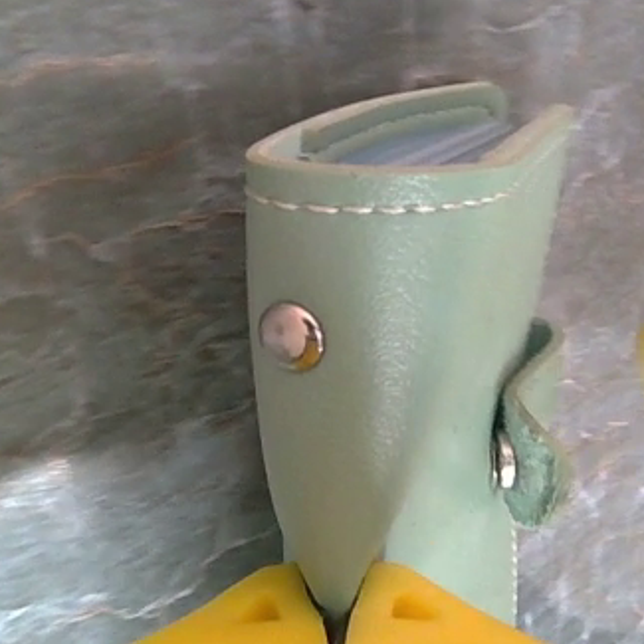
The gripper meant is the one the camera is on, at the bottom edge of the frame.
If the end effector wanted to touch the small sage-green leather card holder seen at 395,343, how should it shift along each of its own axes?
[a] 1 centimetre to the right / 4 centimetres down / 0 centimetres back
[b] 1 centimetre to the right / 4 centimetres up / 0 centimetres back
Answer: b
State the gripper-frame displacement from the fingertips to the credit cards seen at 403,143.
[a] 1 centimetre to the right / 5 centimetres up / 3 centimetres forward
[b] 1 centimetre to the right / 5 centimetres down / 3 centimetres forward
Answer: a
